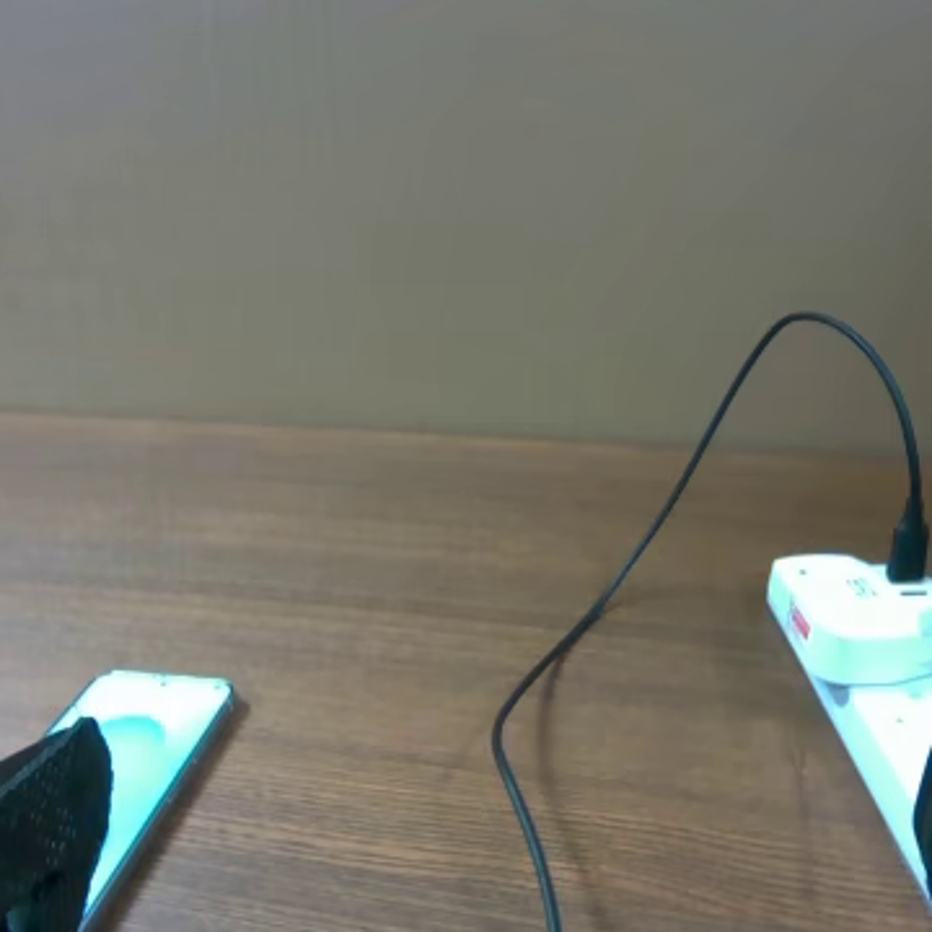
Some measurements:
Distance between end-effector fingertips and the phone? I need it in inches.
12.5

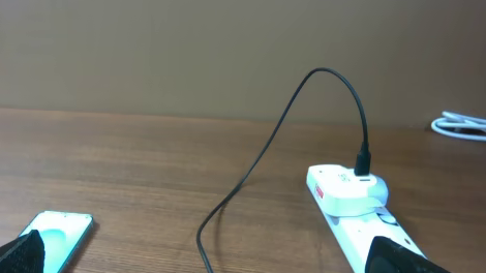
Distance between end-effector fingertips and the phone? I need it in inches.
12.3

